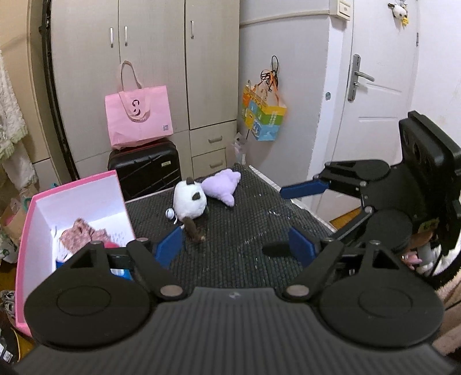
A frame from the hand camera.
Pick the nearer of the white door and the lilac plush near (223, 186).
The nearer one is the lilac plush.
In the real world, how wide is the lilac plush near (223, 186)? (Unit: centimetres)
Close to 8.1cm.
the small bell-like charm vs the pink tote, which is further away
Probably the pink tote.
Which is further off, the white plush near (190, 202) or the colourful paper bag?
Probably the colourful paper bag.
